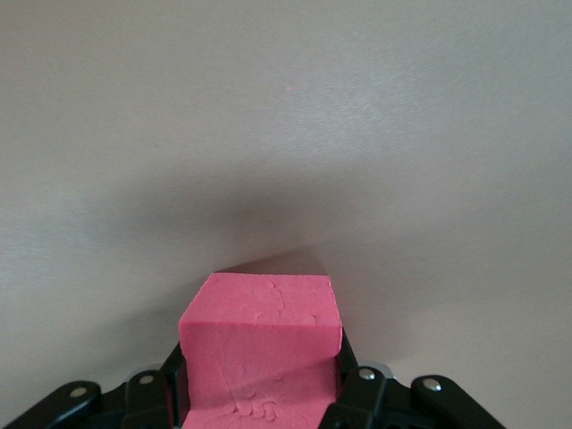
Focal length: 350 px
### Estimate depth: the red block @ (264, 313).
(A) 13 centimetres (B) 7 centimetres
A

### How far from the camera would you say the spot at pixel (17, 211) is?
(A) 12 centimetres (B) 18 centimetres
B

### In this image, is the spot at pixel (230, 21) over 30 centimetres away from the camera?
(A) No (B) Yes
A

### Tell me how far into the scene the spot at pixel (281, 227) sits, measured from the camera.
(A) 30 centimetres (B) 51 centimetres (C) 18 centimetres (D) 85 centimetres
C

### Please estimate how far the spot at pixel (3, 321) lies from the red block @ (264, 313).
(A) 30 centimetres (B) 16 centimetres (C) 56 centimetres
B

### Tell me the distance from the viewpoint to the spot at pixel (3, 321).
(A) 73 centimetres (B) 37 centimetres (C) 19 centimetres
C

